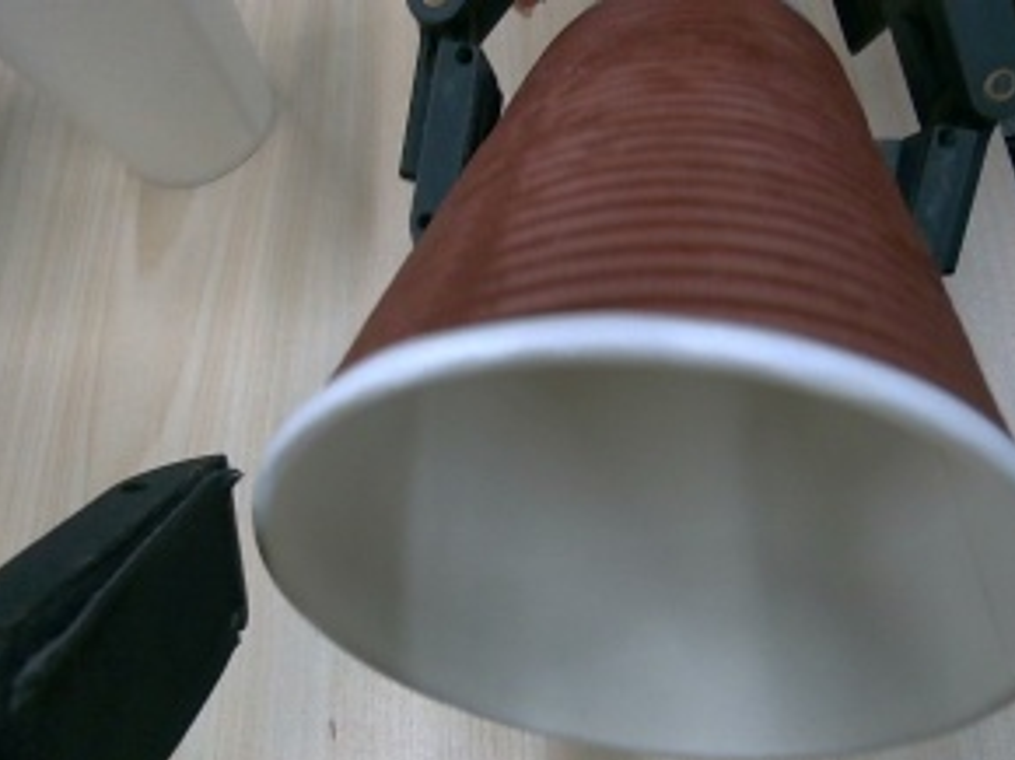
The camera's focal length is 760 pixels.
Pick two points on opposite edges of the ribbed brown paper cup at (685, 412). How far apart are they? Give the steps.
Actual size ≈ 7.3 cm
Edges: (300, 607), (941, 284)
Size in pixels = √((941 - 300)² + (607 - 284)²) = 718 px
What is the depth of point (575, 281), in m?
0.06
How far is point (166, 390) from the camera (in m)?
0.22
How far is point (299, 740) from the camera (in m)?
0.18
